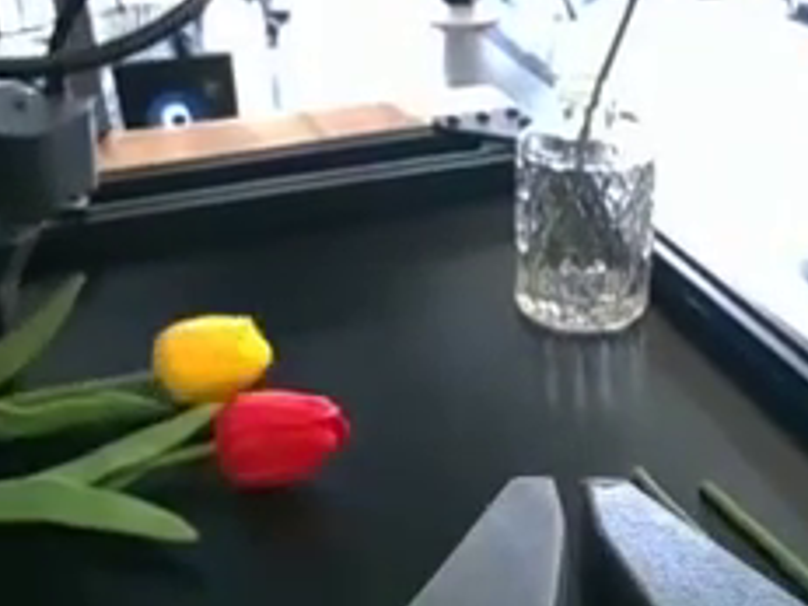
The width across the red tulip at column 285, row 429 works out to 0.048 m.
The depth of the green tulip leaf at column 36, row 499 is 0.401 m.
